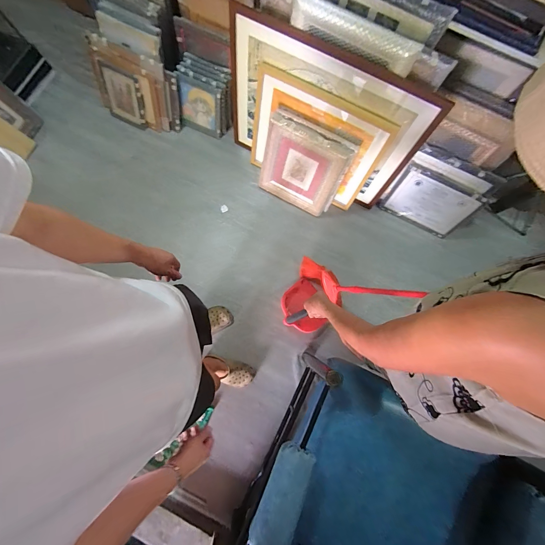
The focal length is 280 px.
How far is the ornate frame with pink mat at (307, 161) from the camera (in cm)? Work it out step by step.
Endpoints: (269, 118), (352, 161)
Real size ≈ 43.2 cm
Size in pixels = √((352 − 269)² + (161 − 118)²) = 93 px
Distance = focal length × real size / size in pixels = 280 × 43.2 / 93 = 130.1 cm
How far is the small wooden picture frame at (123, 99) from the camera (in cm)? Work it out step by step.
Endpoints: (99, 61), (145, 128)
Real size ≈ 40.7 cm
Size in pixels = √((145 − 99)² + (128 − 61)²) = 81 px
Distance = focal length × real size / size in pixels = 280 × 40.7 / 81 = 140.7 cm
